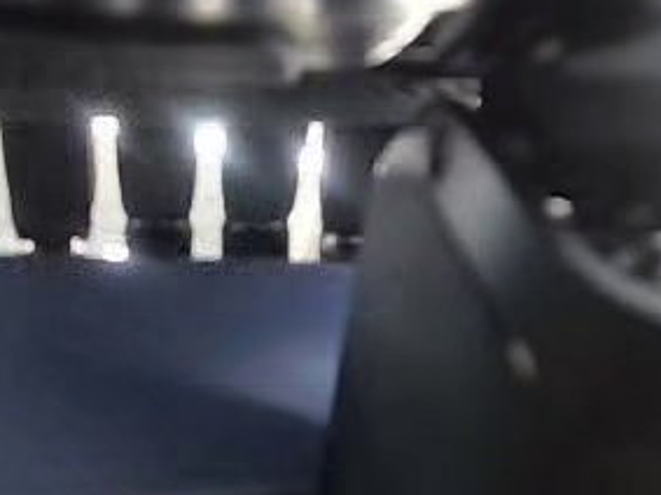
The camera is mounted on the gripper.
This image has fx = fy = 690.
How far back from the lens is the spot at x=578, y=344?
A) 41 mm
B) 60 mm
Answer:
A) 41 mm
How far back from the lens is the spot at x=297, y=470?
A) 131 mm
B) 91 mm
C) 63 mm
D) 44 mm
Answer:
C) 63 mm
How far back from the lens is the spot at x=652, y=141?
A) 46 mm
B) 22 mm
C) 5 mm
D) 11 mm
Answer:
A) 46 mm
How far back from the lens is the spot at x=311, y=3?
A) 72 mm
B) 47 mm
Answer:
B) 47 mm
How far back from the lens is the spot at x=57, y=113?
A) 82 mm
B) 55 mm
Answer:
B) 55 mm
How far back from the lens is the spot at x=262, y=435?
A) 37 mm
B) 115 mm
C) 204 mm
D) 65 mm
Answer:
D) 65 mm
